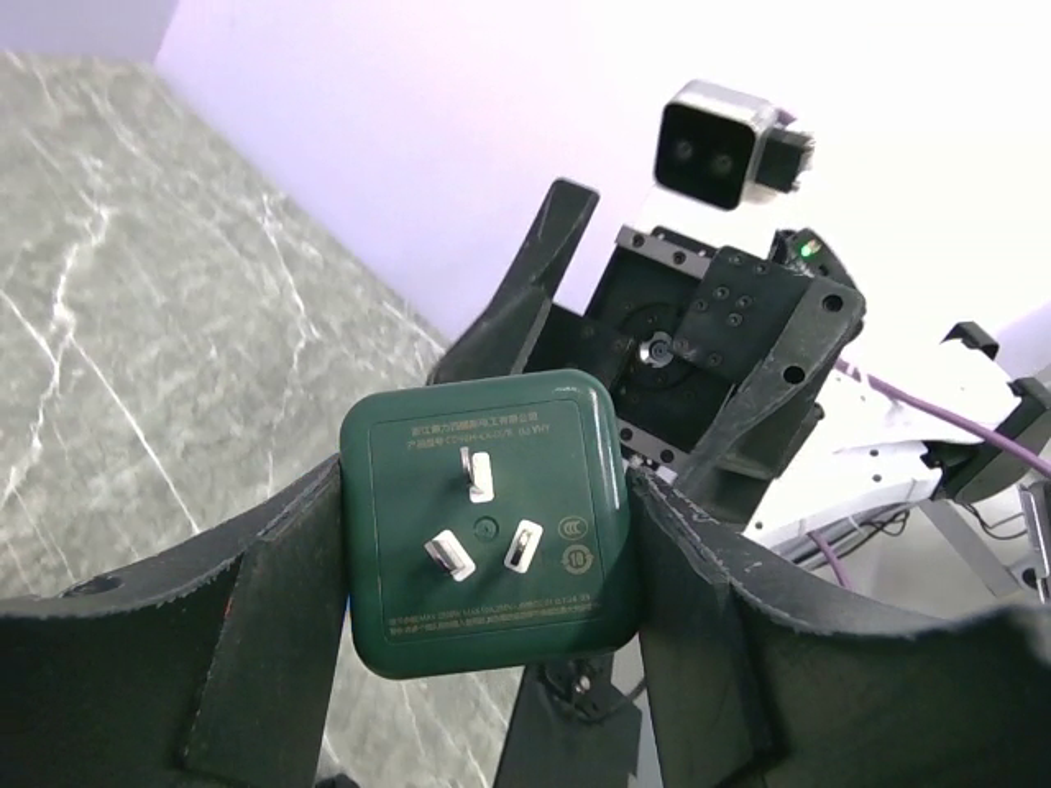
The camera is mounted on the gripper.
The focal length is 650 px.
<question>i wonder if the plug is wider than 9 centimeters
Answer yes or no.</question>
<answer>No</answer>
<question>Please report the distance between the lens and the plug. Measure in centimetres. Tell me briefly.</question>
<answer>About 12.2 centimeters.</answer>
